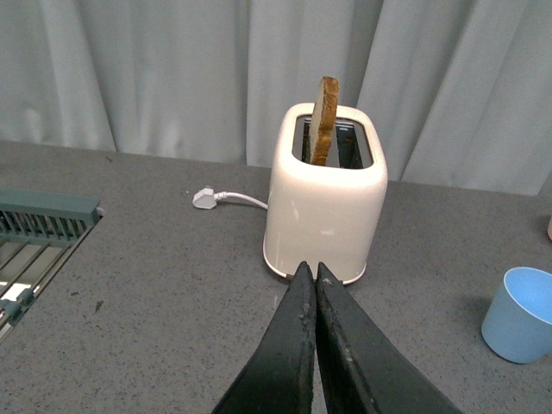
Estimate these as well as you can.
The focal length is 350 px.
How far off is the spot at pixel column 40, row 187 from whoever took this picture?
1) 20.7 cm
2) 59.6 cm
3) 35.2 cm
2)
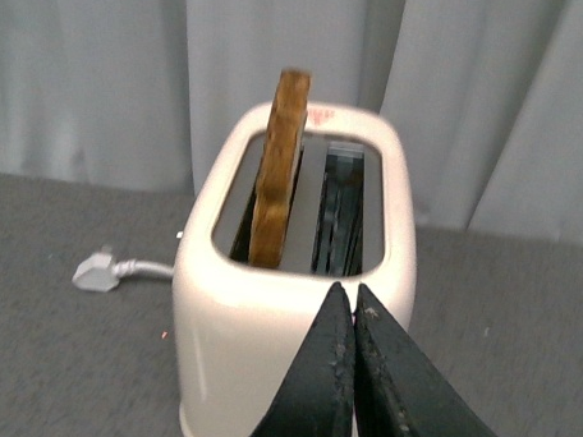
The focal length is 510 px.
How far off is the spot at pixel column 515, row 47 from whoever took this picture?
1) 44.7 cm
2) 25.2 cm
1)
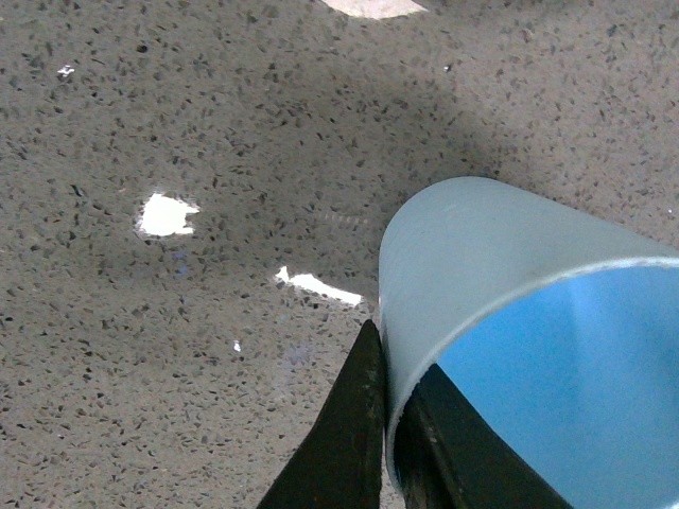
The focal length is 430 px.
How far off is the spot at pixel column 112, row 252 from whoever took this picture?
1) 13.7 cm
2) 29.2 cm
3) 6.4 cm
1)
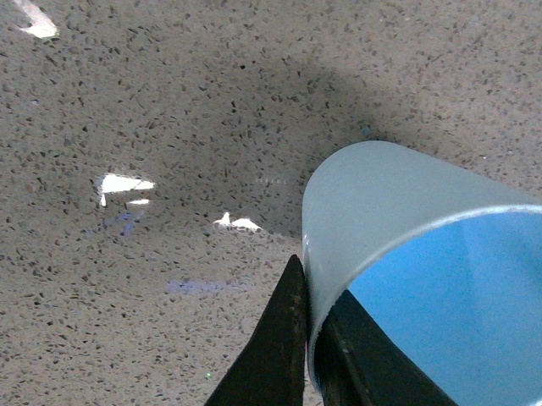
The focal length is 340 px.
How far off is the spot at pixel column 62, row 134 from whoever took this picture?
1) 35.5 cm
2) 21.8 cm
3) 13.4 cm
3)
